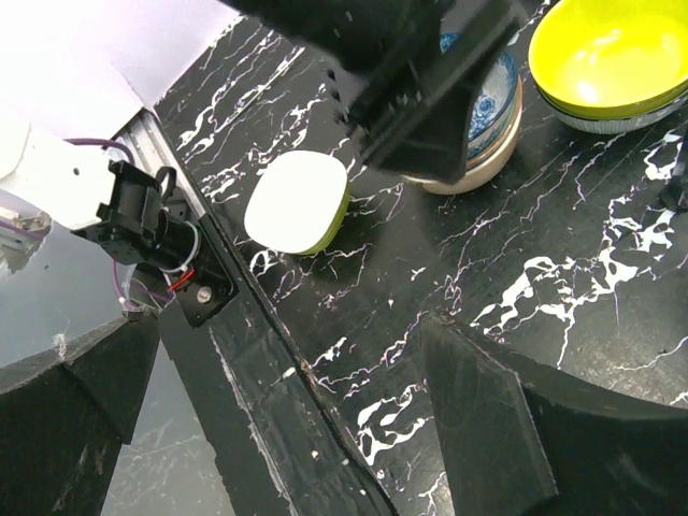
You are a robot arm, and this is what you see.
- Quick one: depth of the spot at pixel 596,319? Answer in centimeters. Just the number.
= 34.7
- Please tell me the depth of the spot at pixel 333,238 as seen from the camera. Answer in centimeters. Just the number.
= 47.0
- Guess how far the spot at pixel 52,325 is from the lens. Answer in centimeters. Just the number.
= 62.8
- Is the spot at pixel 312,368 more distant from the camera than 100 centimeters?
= No
